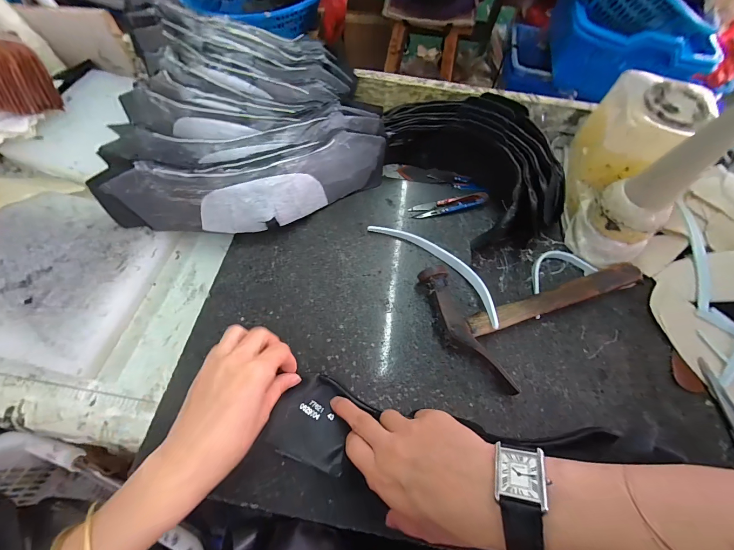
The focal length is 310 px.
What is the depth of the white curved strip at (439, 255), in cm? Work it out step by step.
Endpoints: (370, 226), (499, 327)
Real span ≈ 19.2 cm
Apparent span = √((499 - 370)² + (327 - 226)²) = 164 px
Depth = focal length × real span / apparent span = 310 × 19.2 / 164 = 36.3 cm
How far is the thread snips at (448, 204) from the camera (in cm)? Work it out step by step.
Endpoints: (411, 211), (487, 196)
Real span ≈ 10.6 cm
Apparent span = √((487 - 411)² + (211 - 196)²) = 77 px
Depth = focal length × real span / apparent span = 310 × 10.6 / 77 = 42.7 cm
